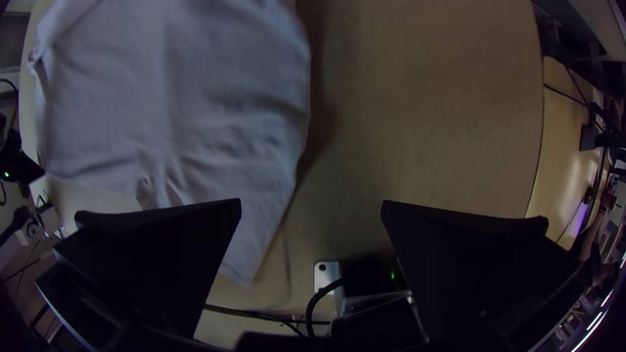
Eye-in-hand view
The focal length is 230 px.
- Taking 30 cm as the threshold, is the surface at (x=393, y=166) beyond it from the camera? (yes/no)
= No.
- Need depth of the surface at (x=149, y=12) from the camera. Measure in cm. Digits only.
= 15.6
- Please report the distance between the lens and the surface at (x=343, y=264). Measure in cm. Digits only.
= 21.9
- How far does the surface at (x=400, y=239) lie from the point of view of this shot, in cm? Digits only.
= 8.7
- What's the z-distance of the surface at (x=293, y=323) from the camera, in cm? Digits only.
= 24.2
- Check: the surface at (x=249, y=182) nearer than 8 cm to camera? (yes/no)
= No.
